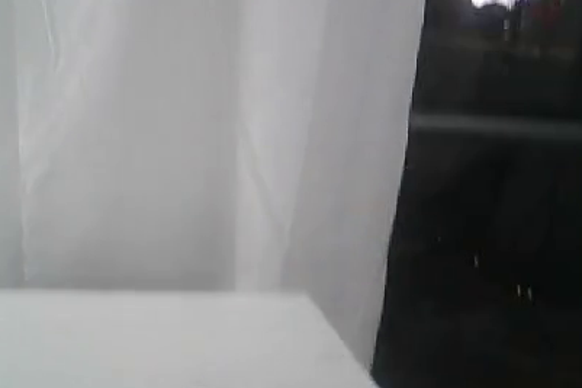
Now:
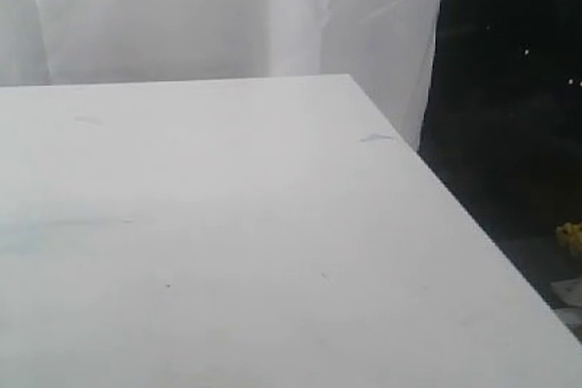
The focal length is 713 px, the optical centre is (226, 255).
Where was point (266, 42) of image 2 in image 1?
[231, 259]
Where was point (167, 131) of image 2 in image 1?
[135, 343]
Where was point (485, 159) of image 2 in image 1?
[437, 364]
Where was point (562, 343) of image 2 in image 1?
out of view
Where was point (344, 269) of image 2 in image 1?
out of view
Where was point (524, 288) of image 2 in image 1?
out of view
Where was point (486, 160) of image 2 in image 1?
[439, 365]
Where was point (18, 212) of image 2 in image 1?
out of view
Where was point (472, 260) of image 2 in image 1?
out of view
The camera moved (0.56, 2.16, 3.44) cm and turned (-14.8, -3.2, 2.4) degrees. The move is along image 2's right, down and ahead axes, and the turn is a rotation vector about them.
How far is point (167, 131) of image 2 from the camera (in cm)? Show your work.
Same point in image 1: (135, 343)
Lens distortion: small
With the camera's turn undone = (135, 343) rotated by (14.8, 3.2, -2.4) degrees = (175, 161)
Shift in y = 161 - 131 = 30 px
Pixels from centre = 161 - 255 = -94 px
Depth = (focal length * move down - pixels from centre * move ahead) / shift = (713 * 2.16 - (-94) * 3.44) / 30 = (1540.08 - (-323.36)) / 30 = 1863.44 / 30 = 62.1 cm
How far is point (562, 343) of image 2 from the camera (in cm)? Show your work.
Same point in image 1: out of view, so can't triangulate
Depth by eye ≈ 39.6 cm
